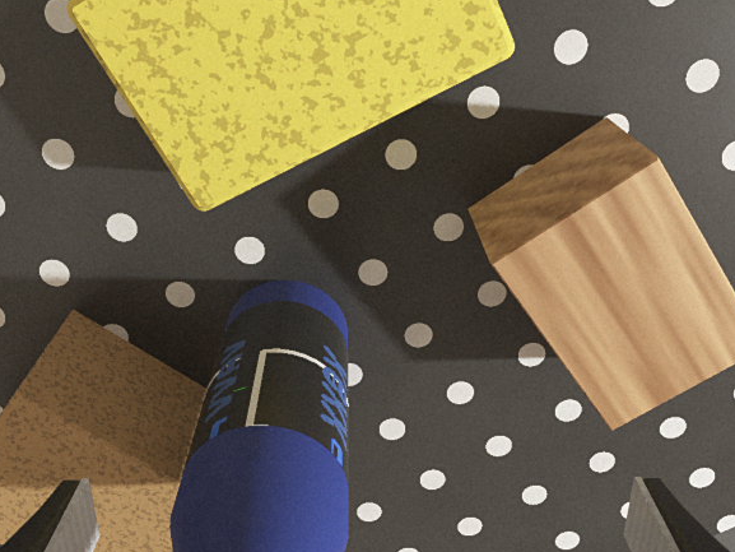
As the crow flies, the block at (614, 273) to the sponge at (282, 58) is 11 cm.
The bottle at (270, 445) is at a depth of 17 cm.
Straight-line distance, the bottle at (270, 445) to the box at (96, 435): 7 cm.
In this image, the depth of the block at (614, 273) is roughly 20 cm.
By my estimate, the sponge at (282, 58) is 18 cm from the camera.
